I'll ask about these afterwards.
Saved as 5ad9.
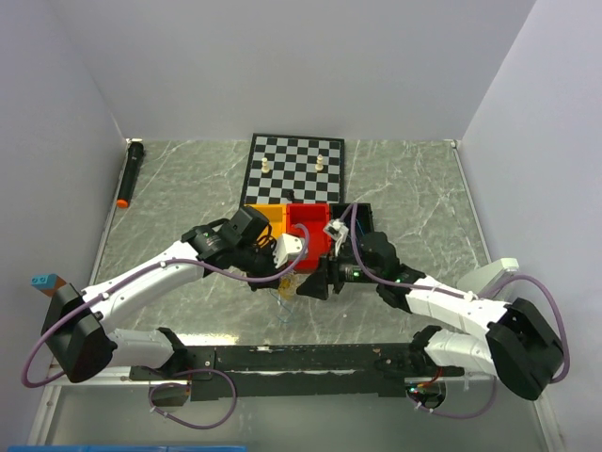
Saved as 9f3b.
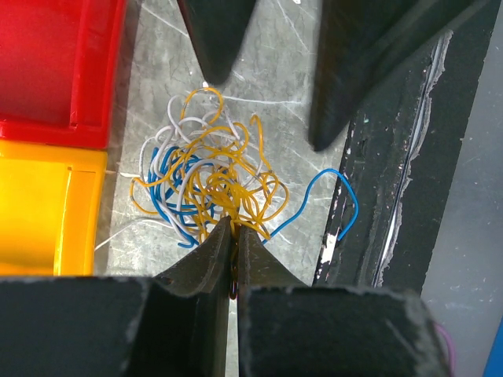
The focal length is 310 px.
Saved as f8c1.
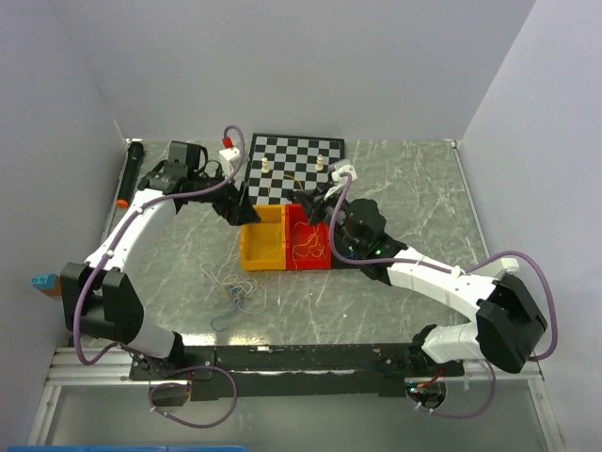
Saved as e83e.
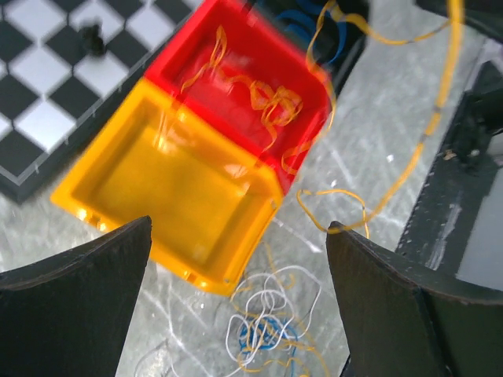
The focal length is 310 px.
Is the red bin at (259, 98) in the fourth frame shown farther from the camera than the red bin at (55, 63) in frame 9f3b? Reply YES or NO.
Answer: YES
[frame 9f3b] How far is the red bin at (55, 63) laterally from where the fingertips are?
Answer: Left: 14.7cm
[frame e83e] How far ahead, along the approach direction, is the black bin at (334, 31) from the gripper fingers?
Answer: ~33.8cm
